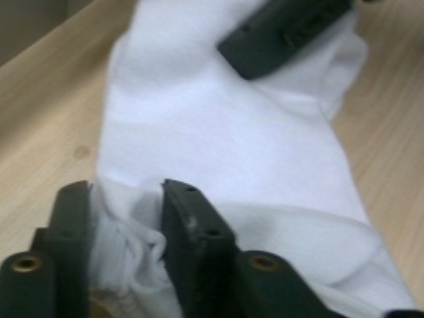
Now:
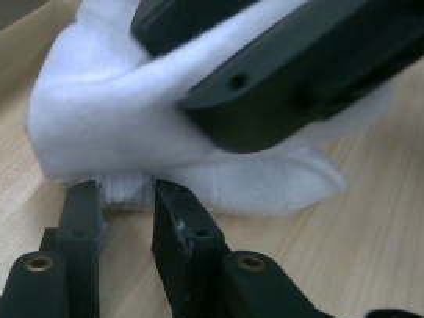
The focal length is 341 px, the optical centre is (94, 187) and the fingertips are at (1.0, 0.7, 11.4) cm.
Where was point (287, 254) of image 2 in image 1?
[358, 180]
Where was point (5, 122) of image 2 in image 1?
[93, 87]
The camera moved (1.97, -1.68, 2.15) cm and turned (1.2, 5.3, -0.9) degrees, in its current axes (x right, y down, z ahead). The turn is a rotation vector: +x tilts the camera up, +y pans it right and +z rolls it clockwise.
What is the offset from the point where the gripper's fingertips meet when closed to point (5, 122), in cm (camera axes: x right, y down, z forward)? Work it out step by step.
Same point in image 1: (93, 87)
Lens distortion: small
Corrected for the turn = (93, 87) rotated by (-1.2, -5.3, 0.9) degrees = (63, 94)
Shift in x = 63 - 5 = 58 px
Pixels from centre = 63 - 94 = -31 px
Depth = (focal length * move right - pixels from centre * move ahead) / shift = (341 * 1.97 - (-31) * 2.15) / 58 = (671.77 - (-66.65)) / 58 = 738.42 / 58 = 12.7 cm
Right of the camera = (x - centre x) * depth / focal length = (5 - 94) * 12.7 / 341 = -3.3 cm
Down from the camera = (y - centre y) * depth / focal length = (122 - 187) * 12.7 / 341 = -2.4 cm
Offset = (right, down, depth) - fingertips = (-3.3, -2.4, 12.7) - (1.0, 0.7, 11.4) = (-4.3, -3.1, 1.3) cm
Between the fingers? no
